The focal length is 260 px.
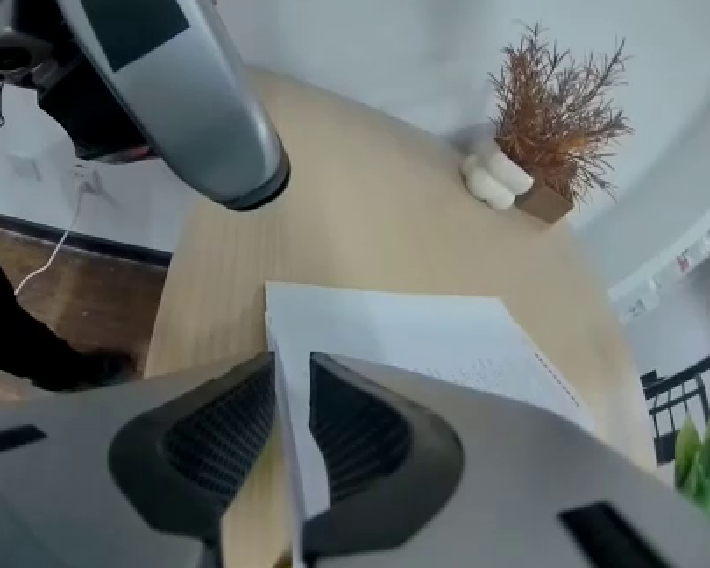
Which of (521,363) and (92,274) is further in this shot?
(92,274)

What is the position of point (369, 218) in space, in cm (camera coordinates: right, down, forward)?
(1.5, -6.1, 24.9)

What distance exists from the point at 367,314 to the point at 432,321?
0.203 feet

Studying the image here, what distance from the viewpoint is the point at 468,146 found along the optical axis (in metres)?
0.544

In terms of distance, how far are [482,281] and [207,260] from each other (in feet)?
0.911

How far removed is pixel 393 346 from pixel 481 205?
0.326 meters

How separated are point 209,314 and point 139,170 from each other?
556 mm

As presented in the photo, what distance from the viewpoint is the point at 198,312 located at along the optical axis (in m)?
0.134

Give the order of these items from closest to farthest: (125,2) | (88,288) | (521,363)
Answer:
1. (125,2)
2. (521,363)
3. (88,288)

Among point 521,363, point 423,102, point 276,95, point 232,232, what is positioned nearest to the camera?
point 232,232

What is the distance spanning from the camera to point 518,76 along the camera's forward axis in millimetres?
275

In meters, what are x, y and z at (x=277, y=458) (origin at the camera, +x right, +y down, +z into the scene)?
(-0.034, 0.090, 0.125)

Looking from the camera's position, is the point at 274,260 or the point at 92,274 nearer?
the point at 274,260

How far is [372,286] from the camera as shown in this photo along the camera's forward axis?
0.210 m

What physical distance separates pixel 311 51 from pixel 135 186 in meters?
0.510

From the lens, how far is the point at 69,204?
44.1 cm

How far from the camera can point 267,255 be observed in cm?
17.4

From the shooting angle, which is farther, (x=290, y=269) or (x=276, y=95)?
(x=276, y=95)

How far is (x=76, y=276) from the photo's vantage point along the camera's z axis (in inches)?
22.37

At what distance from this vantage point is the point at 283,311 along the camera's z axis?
0.159m

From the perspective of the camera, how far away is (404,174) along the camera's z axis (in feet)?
1.091

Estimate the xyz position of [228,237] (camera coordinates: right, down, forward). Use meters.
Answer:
(-0.085, -0.030, 0.164)

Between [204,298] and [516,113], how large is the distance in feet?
1.411
